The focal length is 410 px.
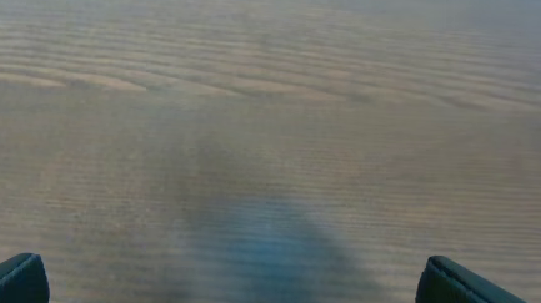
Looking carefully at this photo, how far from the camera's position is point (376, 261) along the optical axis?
0.247 metres

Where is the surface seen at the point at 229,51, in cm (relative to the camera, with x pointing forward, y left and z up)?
(34.8, 3.6, 8.7)

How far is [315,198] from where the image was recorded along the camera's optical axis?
0.267 meters

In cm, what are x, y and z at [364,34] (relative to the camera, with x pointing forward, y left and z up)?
(39.6, -8.9, 11.3)

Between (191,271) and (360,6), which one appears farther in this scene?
(360,6)

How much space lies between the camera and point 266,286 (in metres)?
0.226

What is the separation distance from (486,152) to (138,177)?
25.5 centimetres

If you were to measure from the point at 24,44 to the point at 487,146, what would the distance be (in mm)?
378

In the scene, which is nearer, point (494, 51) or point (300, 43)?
point (300, 43)

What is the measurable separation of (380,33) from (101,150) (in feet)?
0.933

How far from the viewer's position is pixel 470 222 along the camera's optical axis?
277 millimetres

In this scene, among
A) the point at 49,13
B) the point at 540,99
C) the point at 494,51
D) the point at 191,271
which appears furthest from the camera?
the point at 494,51

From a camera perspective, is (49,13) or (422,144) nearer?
(422,144)

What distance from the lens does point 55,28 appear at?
33.1 cm

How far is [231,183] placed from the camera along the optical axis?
263 mm

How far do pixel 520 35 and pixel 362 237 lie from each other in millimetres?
323

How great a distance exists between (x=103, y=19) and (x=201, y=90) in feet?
0.415

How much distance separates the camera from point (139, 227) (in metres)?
0.233

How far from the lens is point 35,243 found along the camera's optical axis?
215mm

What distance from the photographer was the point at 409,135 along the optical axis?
31.8 cm

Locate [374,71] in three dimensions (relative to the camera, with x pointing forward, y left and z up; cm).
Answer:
(36.1, -8.9, 7.0)

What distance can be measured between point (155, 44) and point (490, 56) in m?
0.315

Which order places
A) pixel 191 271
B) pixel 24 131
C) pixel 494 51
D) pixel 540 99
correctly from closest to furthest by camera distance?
pixel 191 271 < pixel 24 131 < pixel 540 99 < pixel 494 51
